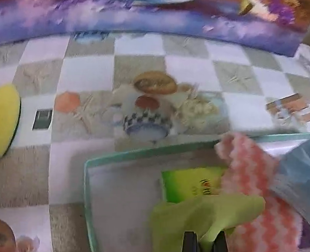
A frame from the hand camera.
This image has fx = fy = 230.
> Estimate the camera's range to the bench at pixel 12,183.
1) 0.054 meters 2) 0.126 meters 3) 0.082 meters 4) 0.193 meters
4) 0.193 meters
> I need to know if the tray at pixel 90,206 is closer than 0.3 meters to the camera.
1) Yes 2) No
1) Yes
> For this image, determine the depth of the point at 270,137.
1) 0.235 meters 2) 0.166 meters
1) 0.235 meters
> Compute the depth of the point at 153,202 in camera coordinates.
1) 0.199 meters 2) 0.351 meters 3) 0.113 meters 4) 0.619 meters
1) 0.199 meters
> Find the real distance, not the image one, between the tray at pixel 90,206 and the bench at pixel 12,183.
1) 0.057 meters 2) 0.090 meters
2) 0.090 meters
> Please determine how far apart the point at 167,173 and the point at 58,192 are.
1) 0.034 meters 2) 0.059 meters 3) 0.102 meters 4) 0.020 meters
3) 0.102 meters
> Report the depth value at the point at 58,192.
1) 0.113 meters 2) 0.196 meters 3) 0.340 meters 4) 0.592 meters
2) 0.196 meters
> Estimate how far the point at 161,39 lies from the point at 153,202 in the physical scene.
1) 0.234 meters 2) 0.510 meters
1) 0.234 meters
